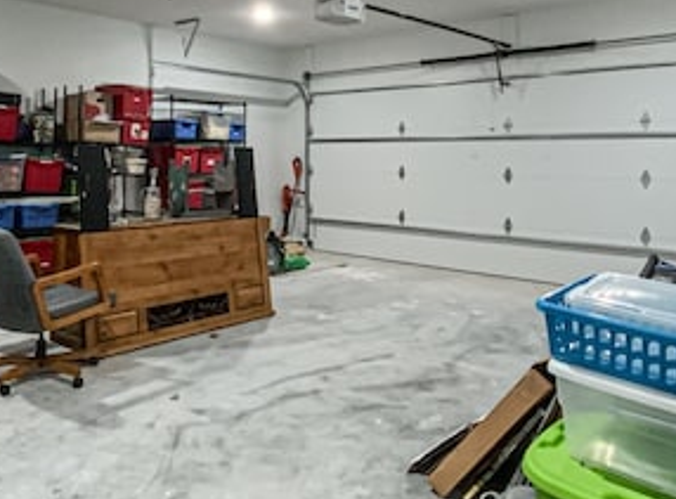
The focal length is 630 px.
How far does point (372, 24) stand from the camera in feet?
24.1

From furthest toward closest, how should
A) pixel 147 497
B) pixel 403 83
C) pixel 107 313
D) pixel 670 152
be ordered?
1. pixel 403 83
2. pixel 670 152
3. pixel 107 313
4. pixel 147 497

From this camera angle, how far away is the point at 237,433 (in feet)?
9.72

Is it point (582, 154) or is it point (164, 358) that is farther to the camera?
point (582, 154)

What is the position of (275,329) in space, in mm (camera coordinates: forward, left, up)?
(4666, 481, -546)

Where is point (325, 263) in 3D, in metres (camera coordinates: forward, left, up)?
(7.64, 0.20, -0.12)

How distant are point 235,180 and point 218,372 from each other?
5.56 feet

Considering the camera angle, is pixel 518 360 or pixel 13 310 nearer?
pixel 13 310

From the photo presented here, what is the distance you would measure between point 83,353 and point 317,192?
529 centimetres

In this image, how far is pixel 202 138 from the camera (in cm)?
676

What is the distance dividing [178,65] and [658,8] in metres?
5.02

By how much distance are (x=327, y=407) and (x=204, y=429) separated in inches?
25.3

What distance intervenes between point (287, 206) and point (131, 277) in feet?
16.0

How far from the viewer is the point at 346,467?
108 inches

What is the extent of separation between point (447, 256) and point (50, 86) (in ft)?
15.7

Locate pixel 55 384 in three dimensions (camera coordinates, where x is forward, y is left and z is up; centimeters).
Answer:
(342, 155, -71)

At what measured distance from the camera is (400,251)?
8.04 meters

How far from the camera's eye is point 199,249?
14.7 feet

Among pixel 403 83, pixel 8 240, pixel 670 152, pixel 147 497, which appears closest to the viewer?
pixel 147 497

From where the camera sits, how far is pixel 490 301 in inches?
231

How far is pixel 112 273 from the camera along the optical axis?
155 inches

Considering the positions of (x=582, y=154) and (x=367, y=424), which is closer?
(x=367, y=424)

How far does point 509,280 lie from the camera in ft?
23.4
